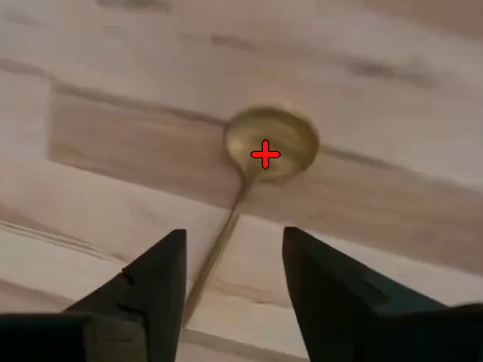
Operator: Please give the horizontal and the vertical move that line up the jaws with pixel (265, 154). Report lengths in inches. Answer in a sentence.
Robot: The horizontal and vertical correction to target pixel (265, 154) is 0.7 inches right and 0.6 inches up.
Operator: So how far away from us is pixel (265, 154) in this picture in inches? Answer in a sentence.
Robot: From where the picture was taken, pixel (265, 154) is about 6.0 inches away.
